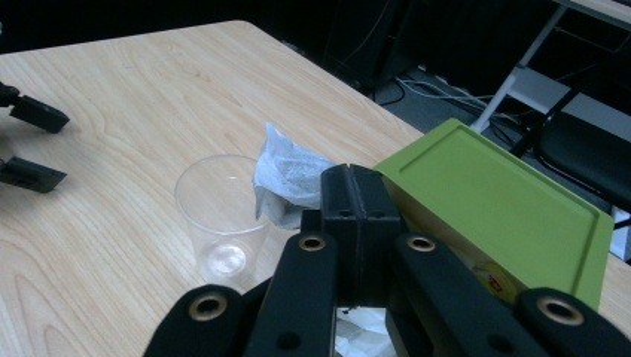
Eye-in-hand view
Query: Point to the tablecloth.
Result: I can't spot any tablecloth.
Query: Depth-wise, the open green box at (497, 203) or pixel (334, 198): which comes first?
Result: pixel (334, 198)
